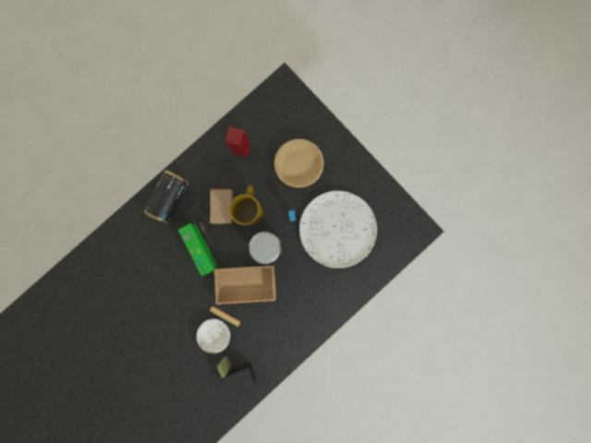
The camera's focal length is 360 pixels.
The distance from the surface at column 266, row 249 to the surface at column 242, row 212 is 16.3 cm.
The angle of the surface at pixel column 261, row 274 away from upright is 90°.
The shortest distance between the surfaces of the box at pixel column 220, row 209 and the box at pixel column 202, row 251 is 4.1 cm.
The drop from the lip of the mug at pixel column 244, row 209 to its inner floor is 8.0 cm.
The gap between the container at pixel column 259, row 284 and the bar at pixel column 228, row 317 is 1.8 cm.
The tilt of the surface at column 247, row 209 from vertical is 90°.
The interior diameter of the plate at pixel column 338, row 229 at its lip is 19.8 cm.
